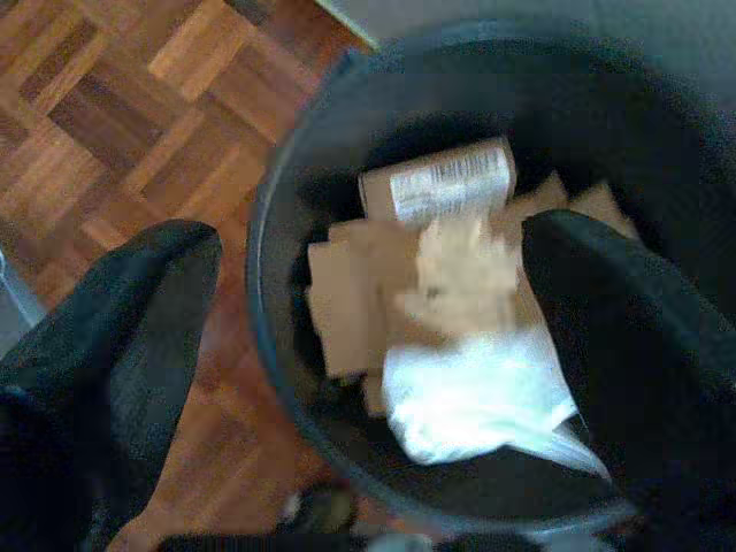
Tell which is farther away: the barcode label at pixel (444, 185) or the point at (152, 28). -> It's the point at (152, 28).
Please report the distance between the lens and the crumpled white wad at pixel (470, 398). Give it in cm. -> About 29.6 centimeters from the camera.
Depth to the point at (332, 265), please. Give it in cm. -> 33.5 centimeters or so.
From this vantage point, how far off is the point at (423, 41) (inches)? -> Roughly 10.9 inches.
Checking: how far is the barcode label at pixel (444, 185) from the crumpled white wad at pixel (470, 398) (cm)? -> About 15.7 centimeters.
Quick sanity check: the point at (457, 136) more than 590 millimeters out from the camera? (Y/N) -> N
